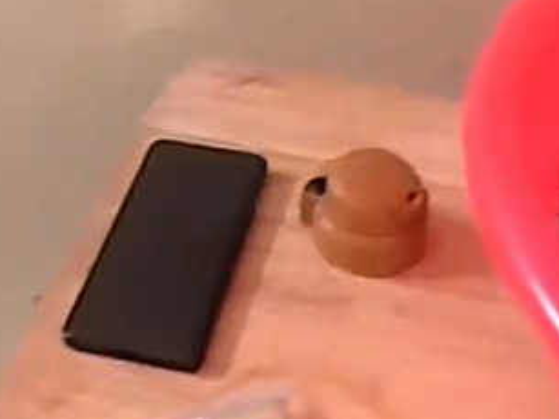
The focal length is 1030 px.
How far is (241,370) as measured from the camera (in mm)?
532

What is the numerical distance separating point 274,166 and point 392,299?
12.5 centimetres

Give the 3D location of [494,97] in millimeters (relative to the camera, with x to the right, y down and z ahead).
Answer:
(94, -49, 455)

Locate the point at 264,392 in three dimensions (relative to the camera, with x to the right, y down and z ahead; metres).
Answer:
(-0.007, 0.091, 0.517)

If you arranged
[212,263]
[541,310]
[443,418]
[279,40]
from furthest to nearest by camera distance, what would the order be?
[279,40], [212,263], [443,418], [541,310]

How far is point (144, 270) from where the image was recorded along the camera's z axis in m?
0.578

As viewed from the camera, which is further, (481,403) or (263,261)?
(263,261)

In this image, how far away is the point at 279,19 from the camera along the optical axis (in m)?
0.838

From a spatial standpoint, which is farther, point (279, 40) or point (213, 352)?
point (279, 40)

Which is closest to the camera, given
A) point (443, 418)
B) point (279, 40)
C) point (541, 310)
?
point (541, 310)

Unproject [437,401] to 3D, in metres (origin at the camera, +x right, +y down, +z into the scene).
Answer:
(0.078, 0.095, 0.513)

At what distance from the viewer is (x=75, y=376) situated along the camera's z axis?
1.723ft

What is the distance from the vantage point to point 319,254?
23.18 inches

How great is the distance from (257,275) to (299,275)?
23 mm

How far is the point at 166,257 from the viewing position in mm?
583

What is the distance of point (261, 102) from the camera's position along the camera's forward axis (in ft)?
2.256

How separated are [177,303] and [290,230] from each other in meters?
0.084

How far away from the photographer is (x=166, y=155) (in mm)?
644

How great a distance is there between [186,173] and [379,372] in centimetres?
18.1

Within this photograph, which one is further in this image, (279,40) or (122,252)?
(279,40)

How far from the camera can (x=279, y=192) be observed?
0.627 m

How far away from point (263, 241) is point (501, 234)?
9.04 inches

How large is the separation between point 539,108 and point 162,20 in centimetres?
44.3
